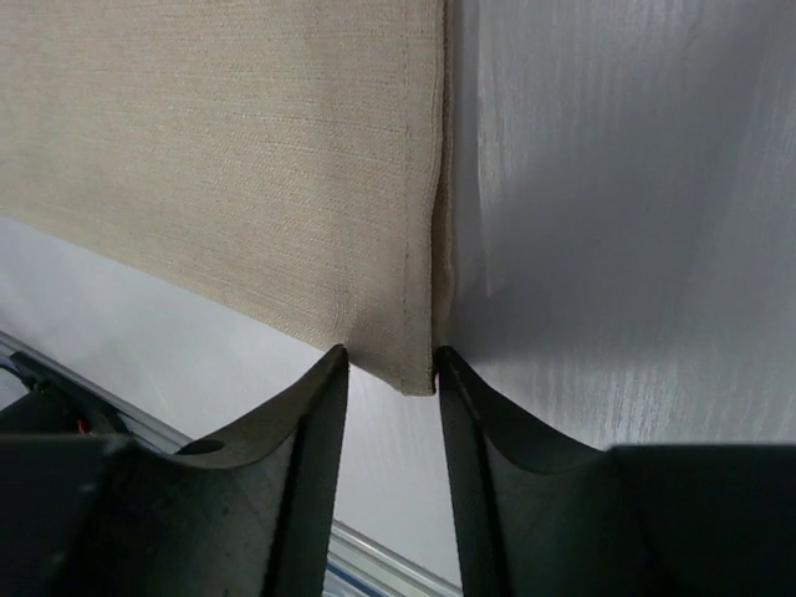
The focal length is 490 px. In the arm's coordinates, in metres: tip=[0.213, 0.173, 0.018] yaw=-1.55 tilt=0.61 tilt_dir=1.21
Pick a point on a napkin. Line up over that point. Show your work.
Napkin: at (250, 163)
Going straight down, the gripper lands at: (394, 353)
Error right in the picture ≈ -0.055 m
Error up in the picture ≈ 0.047 m
Picture right, in the arm's axes = (cos(yaw), sin(yaw)) = (cos(-1.55), sin(-1.55)) = (0.021, -1.000)
Picture up, in the arm's axes = (-sin(yaw), cos(yaw)) = (1.000, 0.021)
Move = error right × picture right + error up × picture up = -0.055 × (0.021, -1.000) + 0.047 × (1.000, 0.021) = (0.046, 0.056) m
New position = tip + move = (0.213, 0.173) + (0.046, 0.056) = (0.259, 0.229) m
Distance to move = √(0.046² + 0.056²) = 0.072 m
Lined up already (within 0.02 m)? 0.072 ≥ 0.02, so no
